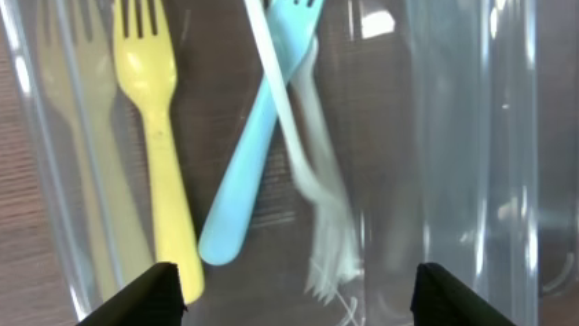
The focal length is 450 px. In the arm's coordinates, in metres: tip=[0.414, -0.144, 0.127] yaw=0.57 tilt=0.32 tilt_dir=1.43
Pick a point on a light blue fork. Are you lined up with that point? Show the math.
Light blue fork: pixel (293, 17)
Where the gripper would land: (243, 138)
Error right in the picture ≈ 0.026 m
Error up in the picture ≈ 0.059 m
Picture right, in the arm's axes = (cos(yaw), sin(yaw)) = (cos(0.57), sin(0.57)) = (0.842, 0.540)
Picture up, in the arm's axes = (-sin(yaw), cos(yaw)) = (-0.540, 0.842)
Move = error right × picture right + error up × picture up = 0.026 × (0.842, 0.540) + 0.059 × (-0.540, 0.842) = (-0.010, 0.064) m
Target = tip + move = (0.414, -0.144) + (-0.010, 0.064) = (0.404, -0.080) m
Length of the move = √((-0.010)² + 0.064²) = 0.065 m
Lined up (within 0.02 m)? 0.065 ≥ 0.02, so no
